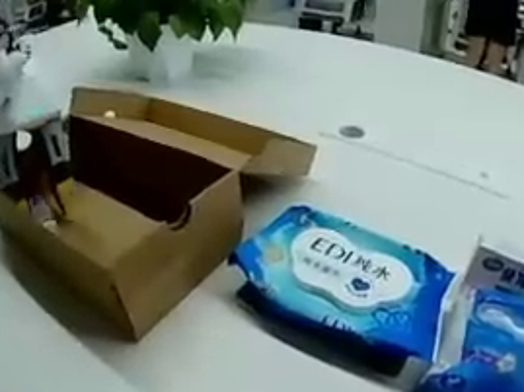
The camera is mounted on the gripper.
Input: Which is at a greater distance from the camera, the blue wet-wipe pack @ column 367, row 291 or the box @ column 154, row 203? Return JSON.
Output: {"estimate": "box"}
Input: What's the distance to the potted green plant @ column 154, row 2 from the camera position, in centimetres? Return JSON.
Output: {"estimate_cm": 65.2}
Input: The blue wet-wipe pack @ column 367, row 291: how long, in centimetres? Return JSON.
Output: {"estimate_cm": 17.6}
